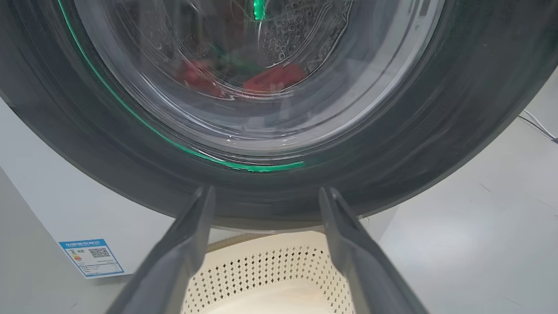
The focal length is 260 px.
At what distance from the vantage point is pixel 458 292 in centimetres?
56.9

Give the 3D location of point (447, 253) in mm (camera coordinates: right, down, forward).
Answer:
(428, 244, 653)

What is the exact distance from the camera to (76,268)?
1.343 ft

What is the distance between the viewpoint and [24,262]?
391mm

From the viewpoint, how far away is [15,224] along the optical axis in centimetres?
43.0

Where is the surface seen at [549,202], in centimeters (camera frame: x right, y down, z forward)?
(83.5, 13.8, 78.1)

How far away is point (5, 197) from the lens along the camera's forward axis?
461 mm

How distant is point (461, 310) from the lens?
1.760ft

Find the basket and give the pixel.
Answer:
[271,263]

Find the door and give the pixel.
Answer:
[466, 123]

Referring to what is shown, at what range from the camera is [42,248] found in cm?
41.4

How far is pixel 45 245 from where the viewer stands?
420 millimetres
